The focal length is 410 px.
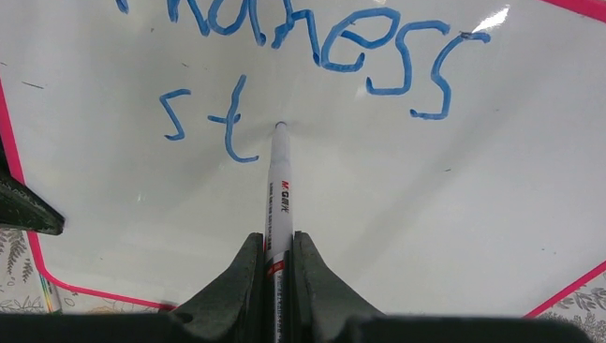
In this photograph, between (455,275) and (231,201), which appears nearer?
(231,201)

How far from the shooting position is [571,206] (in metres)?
0.219

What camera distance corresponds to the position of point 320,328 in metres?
0.067

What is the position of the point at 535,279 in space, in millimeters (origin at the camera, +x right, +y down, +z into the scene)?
(148, 69, 262)

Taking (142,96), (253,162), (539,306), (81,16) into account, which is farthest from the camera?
(539,306)

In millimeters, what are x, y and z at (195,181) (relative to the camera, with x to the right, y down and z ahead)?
(-58, 5, 215)

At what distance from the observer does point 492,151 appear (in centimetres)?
19.7

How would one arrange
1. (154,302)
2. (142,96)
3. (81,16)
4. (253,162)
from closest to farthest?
1. (81,16)
2. (142,96)
3. (253,162)
4. (154,302)

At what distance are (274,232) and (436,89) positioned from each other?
0.321ft

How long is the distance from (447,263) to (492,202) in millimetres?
56

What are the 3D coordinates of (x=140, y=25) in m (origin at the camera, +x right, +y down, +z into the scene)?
(-0.065, -0.058, 0.160)

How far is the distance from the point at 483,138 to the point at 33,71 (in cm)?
20.5

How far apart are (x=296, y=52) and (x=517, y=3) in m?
0.083

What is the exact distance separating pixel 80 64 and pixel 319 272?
14.1cm

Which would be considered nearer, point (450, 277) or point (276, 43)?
point (276, 43)

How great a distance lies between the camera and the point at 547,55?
0.166 meters

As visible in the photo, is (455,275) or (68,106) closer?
(68,106)

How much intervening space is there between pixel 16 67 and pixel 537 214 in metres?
0.266

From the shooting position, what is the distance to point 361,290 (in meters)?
0.278

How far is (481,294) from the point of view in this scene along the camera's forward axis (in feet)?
0.903

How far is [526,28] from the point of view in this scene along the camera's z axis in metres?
0.159

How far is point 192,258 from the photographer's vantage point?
0.859ft

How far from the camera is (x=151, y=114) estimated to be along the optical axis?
0.188 meters
